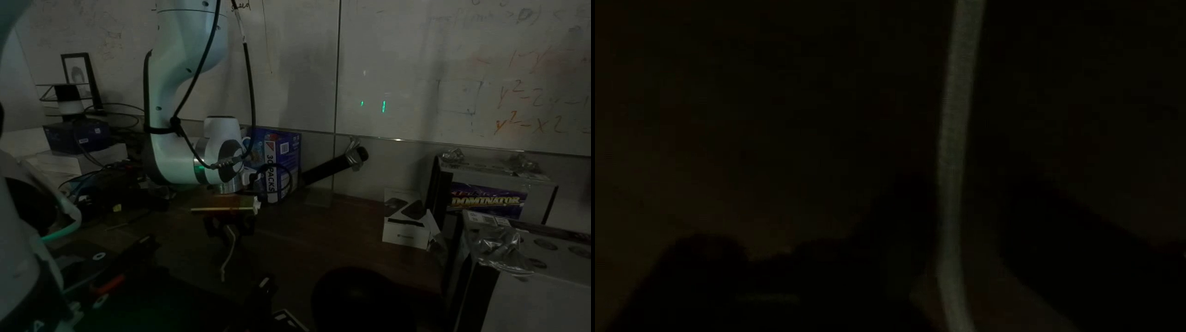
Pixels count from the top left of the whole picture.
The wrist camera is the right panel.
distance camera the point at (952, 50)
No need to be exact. approx. 0.15 m
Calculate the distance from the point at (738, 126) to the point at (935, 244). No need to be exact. approx. 0.05 m
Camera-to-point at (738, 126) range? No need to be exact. approx. 0.16 m
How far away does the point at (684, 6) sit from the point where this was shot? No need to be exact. approx. 0.15 m
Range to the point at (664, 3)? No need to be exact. approx. 0.15 m
